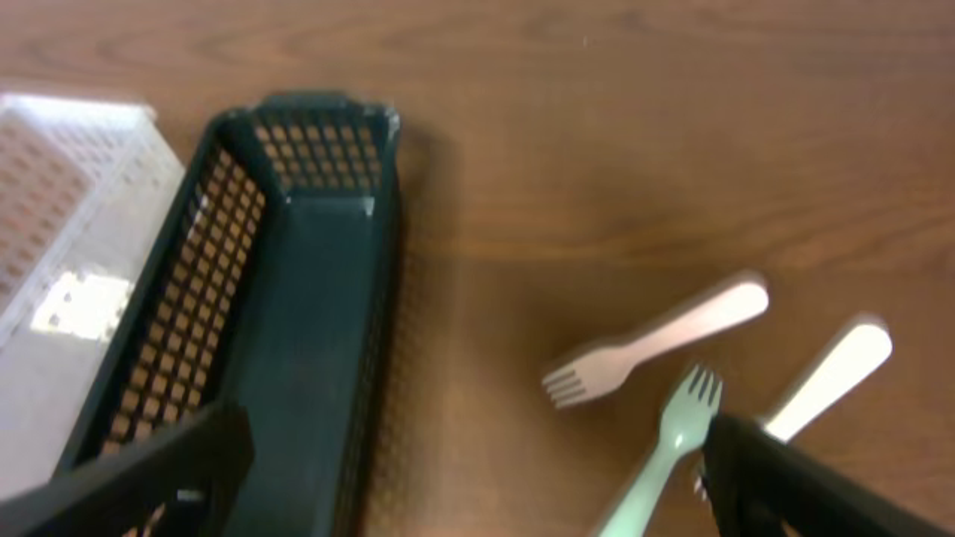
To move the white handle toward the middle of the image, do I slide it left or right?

left

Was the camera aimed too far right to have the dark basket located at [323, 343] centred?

yes

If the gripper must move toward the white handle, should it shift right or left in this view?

right

